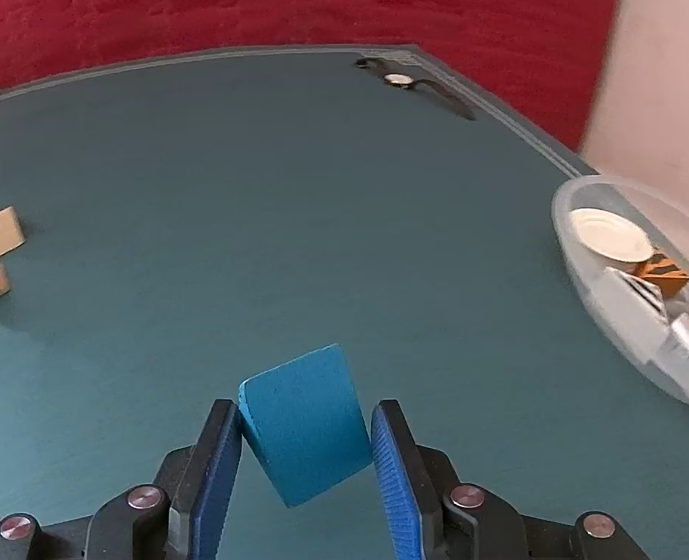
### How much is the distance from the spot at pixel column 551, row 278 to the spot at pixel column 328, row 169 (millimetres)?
178 millimetres

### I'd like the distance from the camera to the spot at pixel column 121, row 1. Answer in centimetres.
46 centimetres

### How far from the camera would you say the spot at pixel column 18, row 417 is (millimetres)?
157 millimetres

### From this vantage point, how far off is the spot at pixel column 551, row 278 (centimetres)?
27 centimetres

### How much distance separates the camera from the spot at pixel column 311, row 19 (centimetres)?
57 centimetres

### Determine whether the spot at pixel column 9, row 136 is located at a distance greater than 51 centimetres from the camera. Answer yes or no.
no

